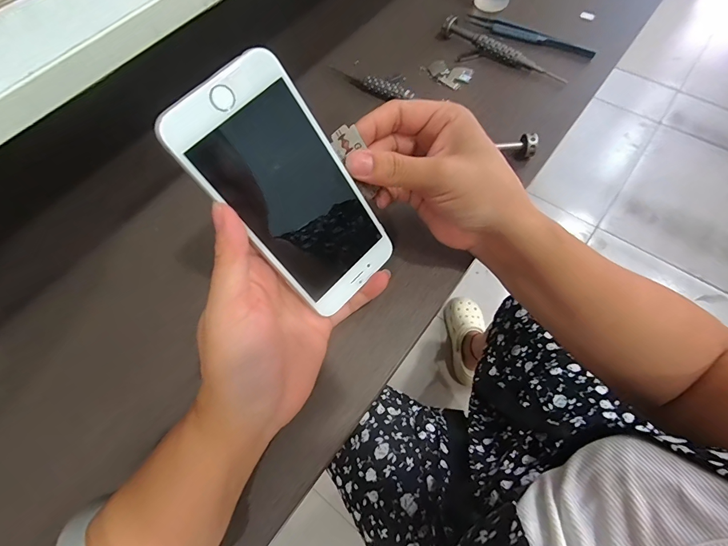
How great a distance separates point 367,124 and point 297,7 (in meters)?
0.42

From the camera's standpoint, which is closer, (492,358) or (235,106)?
(235,106)

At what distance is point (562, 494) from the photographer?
235 millimetres

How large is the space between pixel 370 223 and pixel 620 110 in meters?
1.67

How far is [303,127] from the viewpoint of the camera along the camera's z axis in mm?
186

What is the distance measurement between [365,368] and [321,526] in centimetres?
94.5

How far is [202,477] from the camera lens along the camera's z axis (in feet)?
0.54

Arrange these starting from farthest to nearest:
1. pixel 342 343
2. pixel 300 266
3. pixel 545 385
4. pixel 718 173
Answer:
1. pixel 718 173
2. pixel 545 385
3. pixel 342 343
4. pixel 300 266

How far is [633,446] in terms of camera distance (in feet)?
0.79

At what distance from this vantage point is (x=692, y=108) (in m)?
1.43

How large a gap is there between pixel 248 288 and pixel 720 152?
5.986ft

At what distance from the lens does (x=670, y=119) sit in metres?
1.41

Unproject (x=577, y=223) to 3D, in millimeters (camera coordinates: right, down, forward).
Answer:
(720, -166, 1258)

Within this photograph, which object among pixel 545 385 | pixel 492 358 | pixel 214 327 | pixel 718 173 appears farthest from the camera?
pixel 718 173

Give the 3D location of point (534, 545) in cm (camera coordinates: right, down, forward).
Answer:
(9.8, 15.7, 21.5)

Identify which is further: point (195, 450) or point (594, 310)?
point (594, 310)

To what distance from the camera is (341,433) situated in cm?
21.7

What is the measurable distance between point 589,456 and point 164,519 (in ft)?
0.84

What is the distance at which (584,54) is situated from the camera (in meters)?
0.34

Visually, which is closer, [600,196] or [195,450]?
[195,450]

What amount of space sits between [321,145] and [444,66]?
0.733ft

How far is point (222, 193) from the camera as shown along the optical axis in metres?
0.17

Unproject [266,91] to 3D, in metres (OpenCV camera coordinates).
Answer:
(-0.047, -0.086, 0.172)
